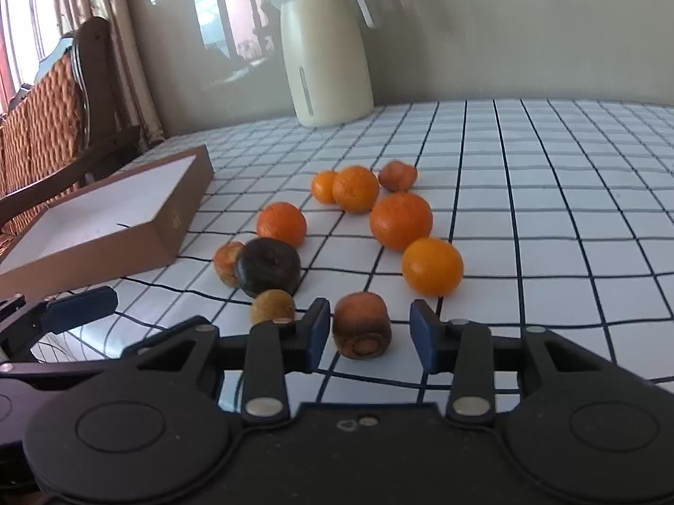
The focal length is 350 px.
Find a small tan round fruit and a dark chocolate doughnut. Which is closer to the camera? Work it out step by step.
Small tan round fruit: at (272, 307), depth ≈ 18.2 cm
Dark chocolate doughnut: at (268, 266), depth ≈ 21.2 cm
Compare the depths: 18.2 < 21.2
Closer: small tan round fruit
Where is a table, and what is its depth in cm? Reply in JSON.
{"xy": [590, 196], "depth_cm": 26.1}
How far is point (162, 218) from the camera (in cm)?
27.6
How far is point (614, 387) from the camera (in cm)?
5.4
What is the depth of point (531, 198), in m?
0.276
